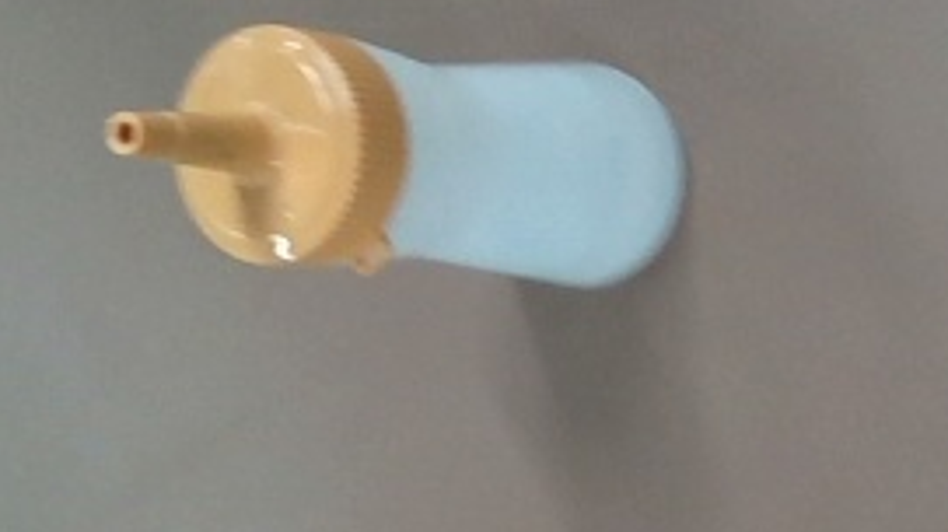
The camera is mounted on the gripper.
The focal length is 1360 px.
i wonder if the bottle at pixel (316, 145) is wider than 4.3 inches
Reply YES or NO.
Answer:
NO
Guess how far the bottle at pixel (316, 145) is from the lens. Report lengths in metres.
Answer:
0.289 metres from the camera.
